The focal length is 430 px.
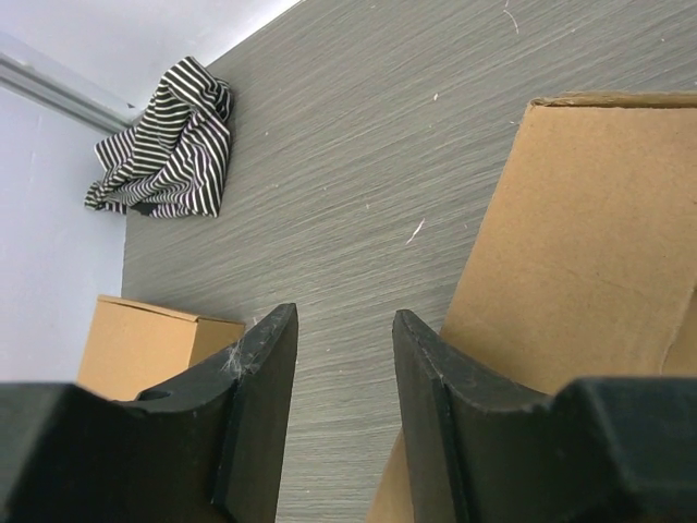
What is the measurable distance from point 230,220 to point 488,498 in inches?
18.07

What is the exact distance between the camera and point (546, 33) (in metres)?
0.331

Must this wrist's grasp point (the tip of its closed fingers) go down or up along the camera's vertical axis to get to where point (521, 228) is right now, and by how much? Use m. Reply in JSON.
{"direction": "up", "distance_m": 0.028}

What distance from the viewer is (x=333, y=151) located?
42.4 cm

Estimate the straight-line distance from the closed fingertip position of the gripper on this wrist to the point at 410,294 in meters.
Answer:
0.202

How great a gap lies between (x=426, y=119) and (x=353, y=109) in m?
0.084

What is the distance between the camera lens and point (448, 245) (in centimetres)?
33.6

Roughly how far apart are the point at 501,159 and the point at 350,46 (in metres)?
0.221

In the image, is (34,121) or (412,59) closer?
(412,59)

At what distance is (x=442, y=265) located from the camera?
33.5 cm

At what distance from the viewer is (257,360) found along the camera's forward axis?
0.096 m

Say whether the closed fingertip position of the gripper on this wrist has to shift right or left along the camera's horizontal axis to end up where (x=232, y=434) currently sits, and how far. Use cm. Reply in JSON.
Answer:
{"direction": "left", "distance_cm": 1.7}

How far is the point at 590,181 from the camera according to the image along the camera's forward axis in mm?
125

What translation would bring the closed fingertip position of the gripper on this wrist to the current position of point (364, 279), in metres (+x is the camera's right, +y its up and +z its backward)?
(0.015, 0.003, -0.222)

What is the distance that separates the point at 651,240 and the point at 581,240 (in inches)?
0.67

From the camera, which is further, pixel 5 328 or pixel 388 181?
pixel 5 328

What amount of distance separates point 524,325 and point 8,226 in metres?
0.638

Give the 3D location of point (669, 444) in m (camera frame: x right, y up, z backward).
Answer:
(0.024, -0.014, -0.032)

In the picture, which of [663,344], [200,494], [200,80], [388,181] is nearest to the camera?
[200,494]

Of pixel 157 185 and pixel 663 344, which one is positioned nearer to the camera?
pixel 663 344

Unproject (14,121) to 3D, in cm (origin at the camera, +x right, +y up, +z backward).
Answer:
(-45.4, 19.3, -57.3)

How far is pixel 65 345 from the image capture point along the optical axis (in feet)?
1.819

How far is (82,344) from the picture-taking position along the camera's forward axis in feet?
1.879

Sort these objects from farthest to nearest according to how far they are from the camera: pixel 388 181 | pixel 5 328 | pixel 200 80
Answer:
1. pixel 5 328
2. pixel 200 80
3. pixel 388 181

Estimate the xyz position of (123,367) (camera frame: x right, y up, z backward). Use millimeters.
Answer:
(-229, -106, -429)

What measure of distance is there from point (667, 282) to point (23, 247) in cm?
66.5

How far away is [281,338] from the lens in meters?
0.118
